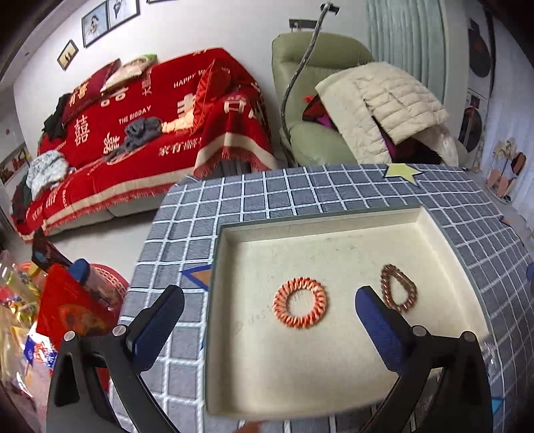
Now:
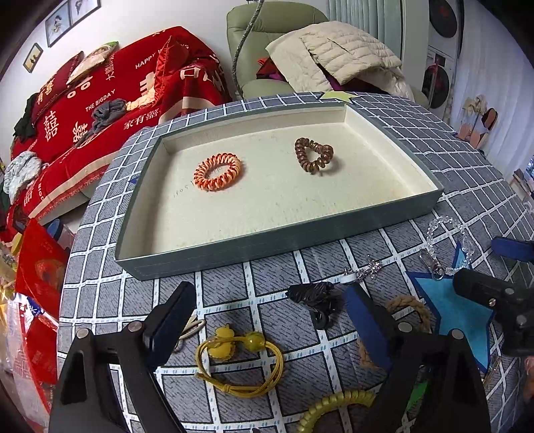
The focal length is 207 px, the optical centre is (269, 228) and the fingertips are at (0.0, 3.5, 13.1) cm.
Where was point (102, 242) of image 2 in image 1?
[160, 354]
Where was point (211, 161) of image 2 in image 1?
[293, 286]
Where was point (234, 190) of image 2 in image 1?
[320, 332]
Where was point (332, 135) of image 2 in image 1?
[408, 246]
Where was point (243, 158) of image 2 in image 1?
[324, 282]
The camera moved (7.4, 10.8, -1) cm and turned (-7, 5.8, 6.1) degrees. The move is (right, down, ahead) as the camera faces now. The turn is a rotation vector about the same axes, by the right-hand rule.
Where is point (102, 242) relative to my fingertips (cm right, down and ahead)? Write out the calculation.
Match in image 1: (160, 354)
Lens distortion: too large to triangulate
Depth by eye: about 18.1 cm
Right of the camera: about -19.4 cm
Down from the camera: about 1.7 cm
Offset = (right, down, depth) - fingertips = (-19.4, 1.7, 18.1) - (0.0, 3.5, 13.1) = (-19.4, -1.8, 5.0) cm
Between the fingers? no
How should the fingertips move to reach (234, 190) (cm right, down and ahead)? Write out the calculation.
Match in image 1: (320, 332)
Lens distortion: too large to triangulate
Depth by eye: about 20.1 cm
Right of the camera = (x - centre x) * depth / focal length = (234 - 269) * 20.1 / 207 = -3.4 cm
Down from the camera = (y - centre y) * depth / focal length = (190 - 228) * 20.1 / 207 = -3.7 cm
Offset = (right, down, depth) - fingertips = (-3.4, -3.7, 20.1) - (0.0, 3.5, 13.1) = (-3.4, -7.2, 7.0) cm
Between the fingers? no
